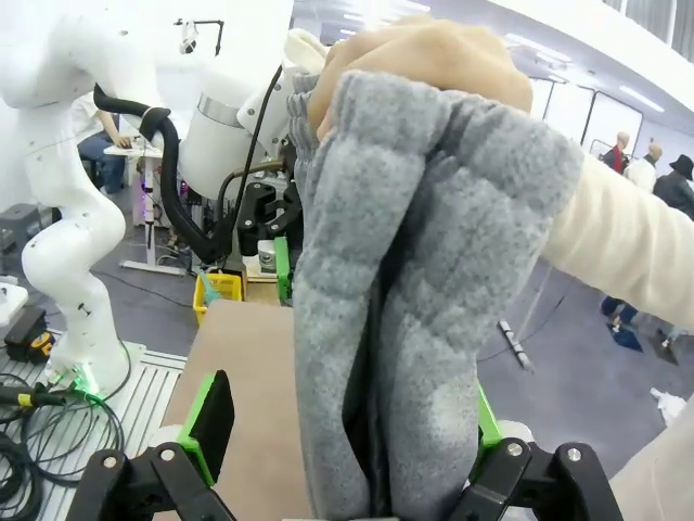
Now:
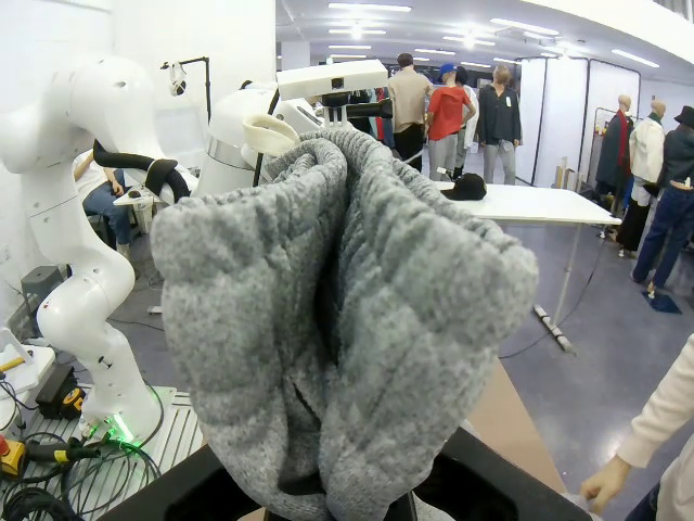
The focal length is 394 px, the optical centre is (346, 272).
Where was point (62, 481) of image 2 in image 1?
[22, 426]
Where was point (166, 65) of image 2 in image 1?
[180, 22]
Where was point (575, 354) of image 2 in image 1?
[532, 372]
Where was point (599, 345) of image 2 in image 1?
[557, 368]
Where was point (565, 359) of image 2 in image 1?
[522, 375]
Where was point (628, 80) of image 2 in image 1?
[630, 119]
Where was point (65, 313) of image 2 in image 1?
[51, 254]
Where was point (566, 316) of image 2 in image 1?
[529, 335]
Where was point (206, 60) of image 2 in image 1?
[221, 23]
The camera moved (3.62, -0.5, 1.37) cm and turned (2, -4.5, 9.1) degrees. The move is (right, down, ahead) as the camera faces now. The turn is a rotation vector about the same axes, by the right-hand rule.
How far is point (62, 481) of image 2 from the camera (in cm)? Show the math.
Match in image 1: (22, 426)
Lens distortion: too large to triangulate
Depth by eye ≈ 58.5 cm
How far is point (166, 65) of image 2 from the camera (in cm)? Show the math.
Match in image 1: (180, 22)
Lens distortion: too large to triangulate
Depth by eye ≈ 212.6 cm
